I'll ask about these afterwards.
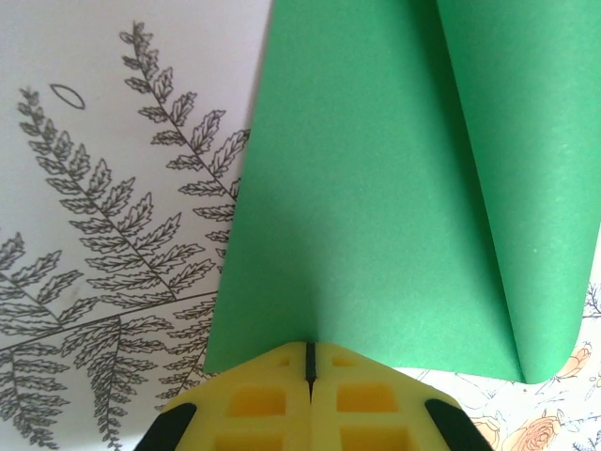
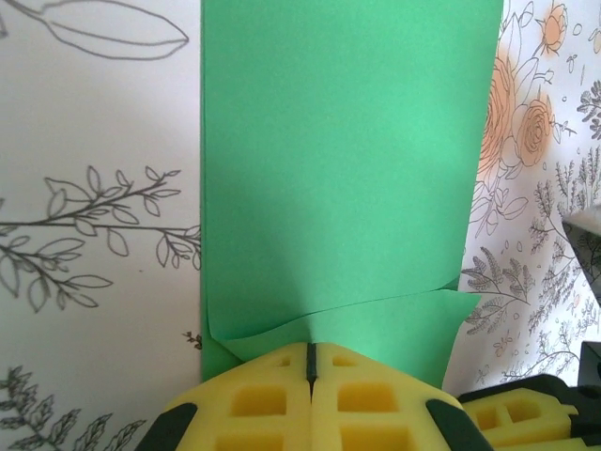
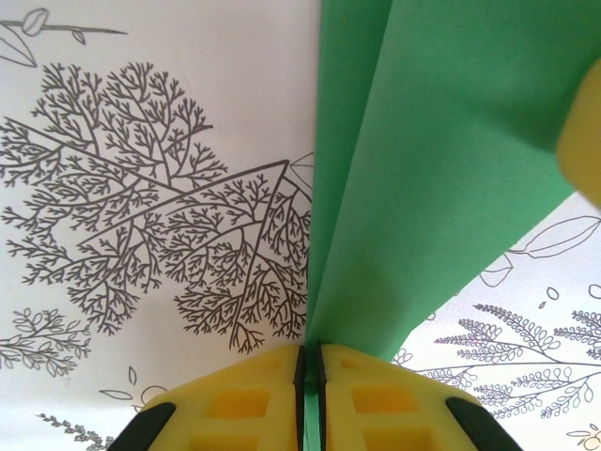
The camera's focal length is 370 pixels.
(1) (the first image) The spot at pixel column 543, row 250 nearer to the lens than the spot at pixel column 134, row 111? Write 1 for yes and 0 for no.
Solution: 0
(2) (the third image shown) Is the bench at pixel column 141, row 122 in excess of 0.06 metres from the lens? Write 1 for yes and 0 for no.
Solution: 1
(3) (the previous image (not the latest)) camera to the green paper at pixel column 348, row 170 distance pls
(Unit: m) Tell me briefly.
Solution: Roughly 0.091 metres from the viewpoint.
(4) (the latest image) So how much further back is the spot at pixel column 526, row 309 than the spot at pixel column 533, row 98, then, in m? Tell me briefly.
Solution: That's about 0.027 metres.
